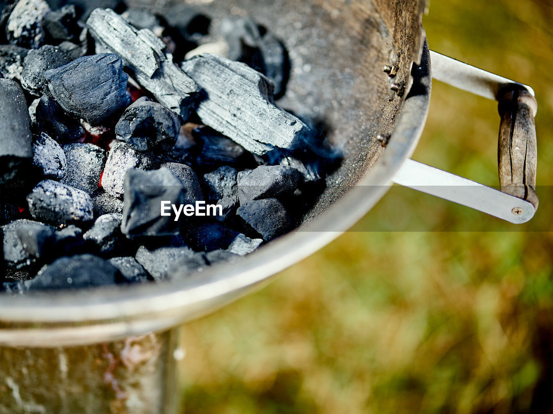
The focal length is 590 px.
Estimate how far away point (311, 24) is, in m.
0.647
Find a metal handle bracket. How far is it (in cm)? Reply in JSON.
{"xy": [509, 147], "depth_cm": 47.4}
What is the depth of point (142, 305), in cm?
32.7
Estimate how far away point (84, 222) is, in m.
0.462
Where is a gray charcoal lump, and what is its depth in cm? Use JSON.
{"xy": [242, 105], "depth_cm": 53.2}
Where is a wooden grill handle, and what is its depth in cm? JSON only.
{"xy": [517, 144], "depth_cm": 47.1}
